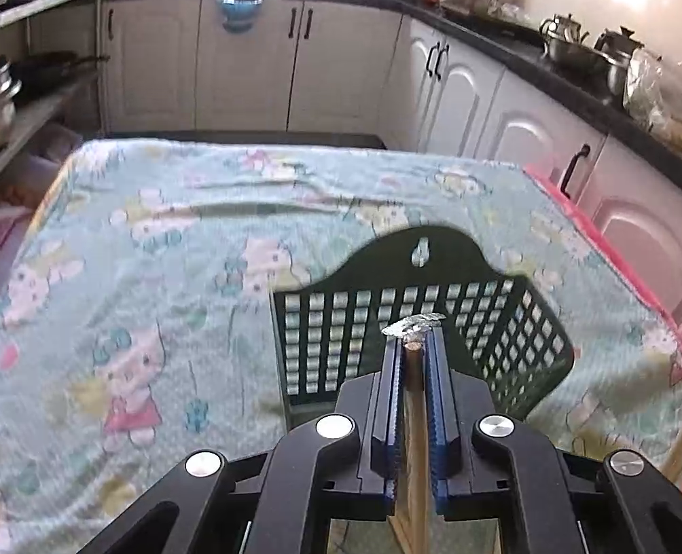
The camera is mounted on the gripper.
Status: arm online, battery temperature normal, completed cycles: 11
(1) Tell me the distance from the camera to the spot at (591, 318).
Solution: About 41.9 centimeters from the camera.
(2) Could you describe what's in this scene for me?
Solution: This is a kitchen with white cabinets, a dark countertop holding pots, and a shelf on the left. In the middle, a table is covered with a pale blue Hello Kitty cloth, and a dark green slotted basket sits on it. A black and blue gripper in the foreground holds light wooden sticks, with a bit of something silvery at the top.
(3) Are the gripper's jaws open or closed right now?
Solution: Closed around a wooden stick
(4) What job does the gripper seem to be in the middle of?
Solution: Probably putting wooden sticks into a basket
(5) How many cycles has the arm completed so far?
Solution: The arm has completed 11 cycles.
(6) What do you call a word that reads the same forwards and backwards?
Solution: A palindrome
